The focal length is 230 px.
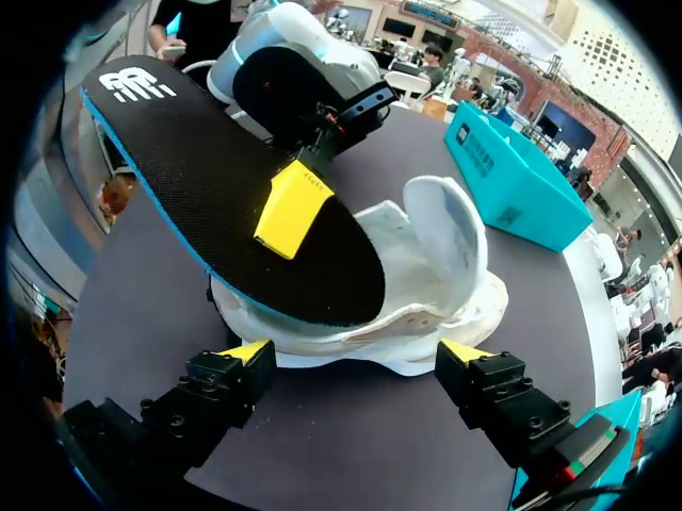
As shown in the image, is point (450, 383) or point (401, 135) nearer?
point (450, 383)

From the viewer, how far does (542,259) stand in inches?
14.42

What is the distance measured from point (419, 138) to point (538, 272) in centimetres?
43.4

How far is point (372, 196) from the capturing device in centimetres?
33.1

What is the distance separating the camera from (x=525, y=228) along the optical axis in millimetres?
354

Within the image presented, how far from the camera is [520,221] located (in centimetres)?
34.3

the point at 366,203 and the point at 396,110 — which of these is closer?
the point at 366,203

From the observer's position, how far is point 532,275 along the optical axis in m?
0.326

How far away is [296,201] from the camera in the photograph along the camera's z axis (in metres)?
0.094

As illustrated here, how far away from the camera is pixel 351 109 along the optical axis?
0.119 meters

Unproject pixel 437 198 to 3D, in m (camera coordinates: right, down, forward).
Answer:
(0.043, -0.034, 0.111)

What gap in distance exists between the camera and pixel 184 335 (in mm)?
168

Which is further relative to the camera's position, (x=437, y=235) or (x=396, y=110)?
(x=396, y=110)

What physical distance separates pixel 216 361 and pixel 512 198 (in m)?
0.424

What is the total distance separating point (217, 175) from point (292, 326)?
0.291 feet

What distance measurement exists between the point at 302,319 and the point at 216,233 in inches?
2.02

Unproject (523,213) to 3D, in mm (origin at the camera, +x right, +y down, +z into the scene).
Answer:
(310, -90, 325)
